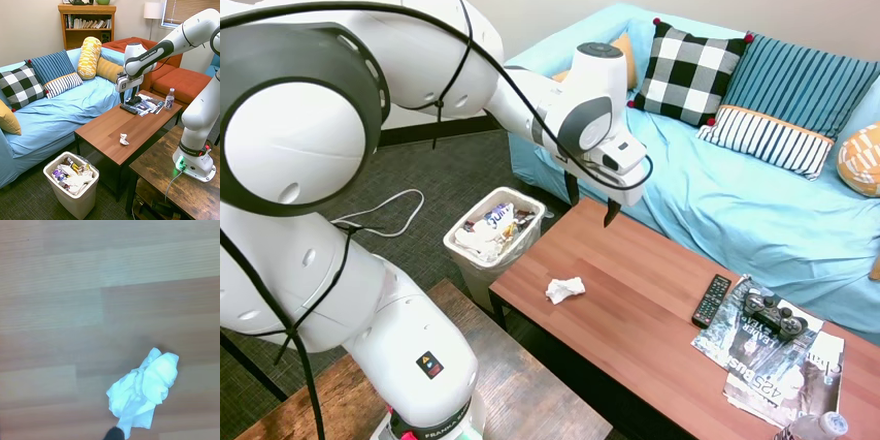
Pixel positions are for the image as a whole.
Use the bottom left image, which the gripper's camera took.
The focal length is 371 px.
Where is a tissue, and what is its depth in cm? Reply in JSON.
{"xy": [143, 392], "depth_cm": 36.3}
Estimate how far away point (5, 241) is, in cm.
39.3
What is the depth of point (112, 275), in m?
0.39
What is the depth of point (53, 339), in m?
0.39
